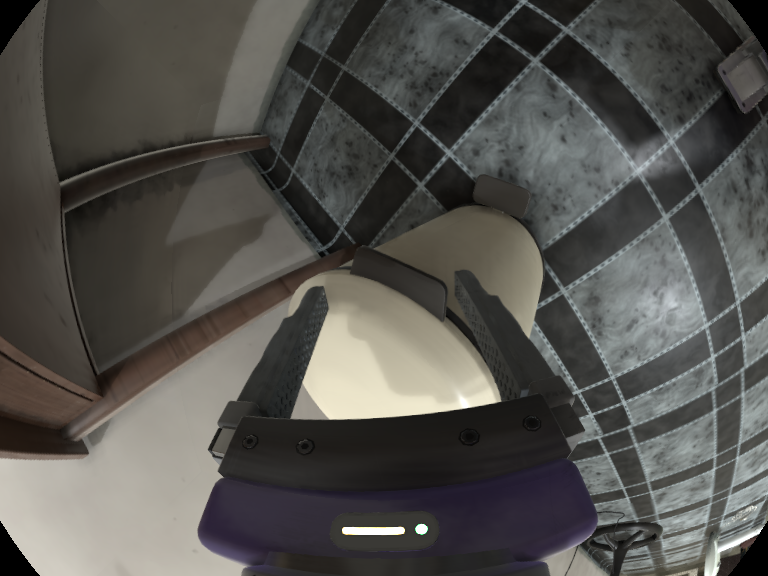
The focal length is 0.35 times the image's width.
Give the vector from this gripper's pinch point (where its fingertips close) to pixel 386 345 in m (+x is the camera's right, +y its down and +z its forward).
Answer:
(-0.002, 0.037, 0.009)

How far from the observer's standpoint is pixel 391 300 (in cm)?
17.8

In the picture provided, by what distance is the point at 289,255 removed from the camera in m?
0.642

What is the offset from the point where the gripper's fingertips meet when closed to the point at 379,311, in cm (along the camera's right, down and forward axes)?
(-0.7, 1.4, 1.0)

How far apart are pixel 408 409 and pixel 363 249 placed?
11.9 centimetres

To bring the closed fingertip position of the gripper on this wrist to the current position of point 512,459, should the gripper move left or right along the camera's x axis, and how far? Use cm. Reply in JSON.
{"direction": "right", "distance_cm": 2.2}

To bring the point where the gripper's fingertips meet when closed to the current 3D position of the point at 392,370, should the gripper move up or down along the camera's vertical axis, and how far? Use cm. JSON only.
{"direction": "down", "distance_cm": 5.5}

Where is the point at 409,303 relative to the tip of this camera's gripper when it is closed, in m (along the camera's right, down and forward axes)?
(0.013, 0.009, 0.006)

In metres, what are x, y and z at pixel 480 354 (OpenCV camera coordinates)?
(0.066, 0.045, 0.172)

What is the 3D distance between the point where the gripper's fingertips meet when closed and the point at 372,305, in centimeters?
2.0

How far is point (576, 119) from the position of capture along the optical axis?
29.0 cm

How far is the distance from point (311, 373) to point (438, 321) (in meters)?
0.143

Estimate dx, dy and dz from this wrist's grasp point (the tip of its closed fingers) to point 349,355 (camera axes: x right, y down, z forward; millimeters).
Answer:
(-30, 49, 29)

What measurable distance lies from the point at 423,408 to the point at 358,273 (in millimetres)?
108

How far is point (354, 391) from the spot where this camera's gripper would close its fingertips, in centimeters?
9.4

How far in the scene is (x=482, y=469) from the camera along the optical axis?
43mm

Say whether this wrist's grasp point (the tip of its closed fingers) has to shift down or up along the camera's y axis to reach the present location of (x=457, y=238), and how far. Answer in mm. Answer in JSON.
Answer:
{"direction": "up", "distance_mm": 54}

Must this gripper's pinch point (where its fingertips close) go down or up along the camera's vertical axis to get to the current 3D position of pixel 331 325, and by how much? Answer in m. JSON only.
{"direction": "down", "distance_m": 0.027}

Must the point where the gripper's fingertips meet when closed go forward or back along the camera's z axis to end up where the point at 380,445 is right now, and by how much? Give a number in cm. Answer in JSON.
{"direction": "back", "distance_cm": 11.6}

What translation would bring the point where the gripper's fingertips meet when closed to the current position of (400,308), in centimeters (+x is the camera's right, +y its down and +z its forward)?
(0.7, 1.2, 0.6)
